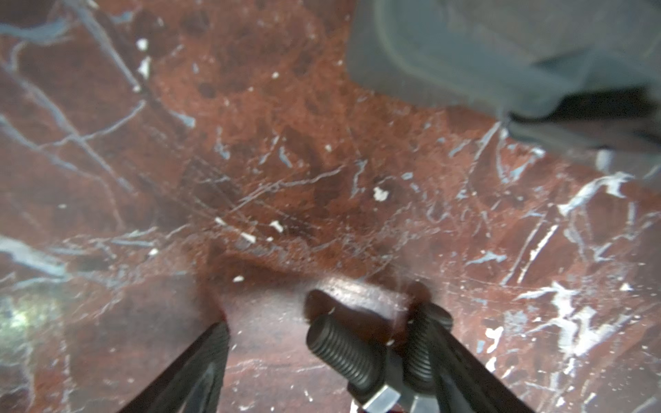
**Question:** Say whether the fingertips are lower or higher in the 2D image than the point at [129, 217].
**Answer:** lower

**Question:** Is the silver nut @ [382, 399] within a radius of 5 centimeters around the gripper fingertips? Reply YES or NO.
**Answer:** YES

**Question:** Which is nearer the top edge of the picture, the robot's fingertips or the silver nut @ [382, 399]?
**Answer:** the robot's fingertips

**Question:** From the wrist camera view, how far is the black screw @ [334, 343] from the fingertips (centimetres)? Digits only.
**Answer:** 0.4

